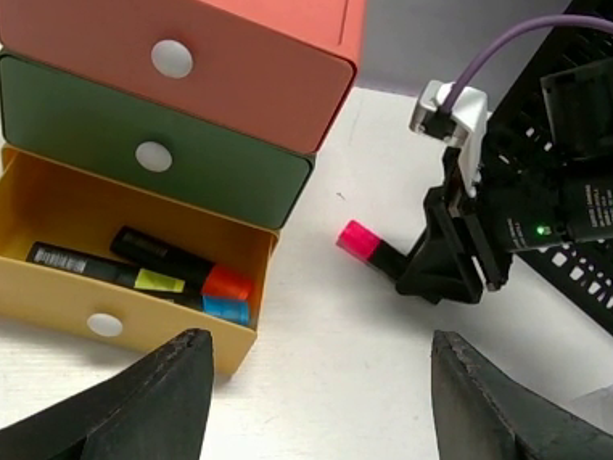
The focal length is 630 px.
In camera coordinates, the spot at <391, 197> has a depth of 62.4 cm.
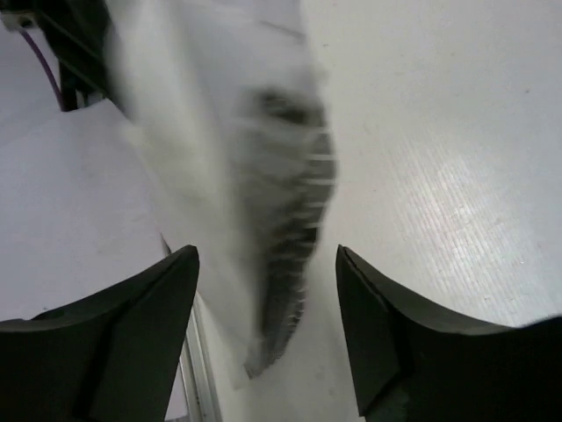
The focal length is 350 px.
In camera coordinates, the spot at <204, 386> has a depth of 32.5 cm.
